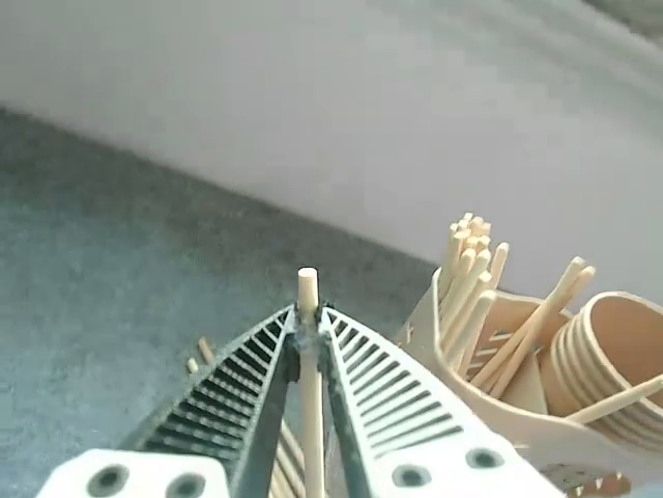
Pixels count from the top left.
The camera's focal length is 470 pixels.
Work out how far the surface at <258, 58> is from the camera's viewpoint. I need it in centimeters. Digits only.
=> 40.4
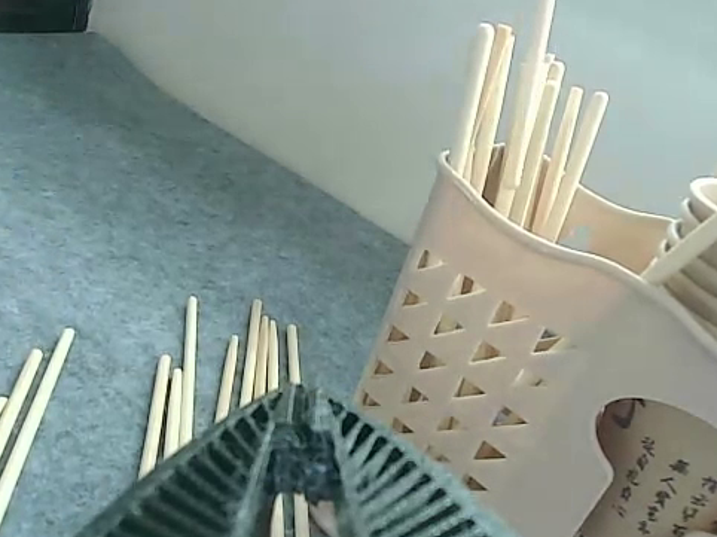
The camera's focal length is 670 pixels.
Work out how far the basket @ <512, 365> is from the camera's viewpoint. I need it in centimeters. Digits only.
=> 20.7
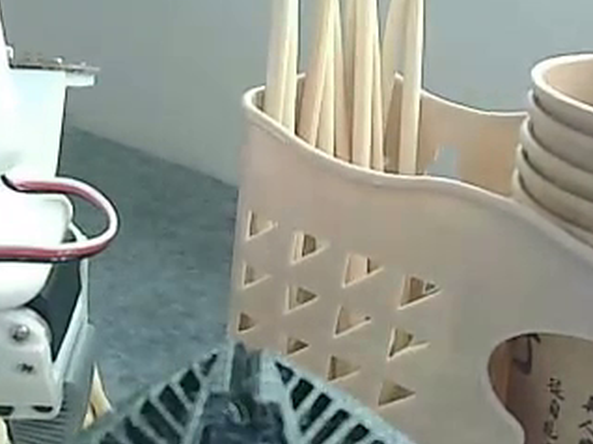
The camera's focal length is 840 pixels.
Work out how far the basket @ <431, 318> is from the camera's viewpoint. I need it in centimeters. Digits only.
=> 20.2
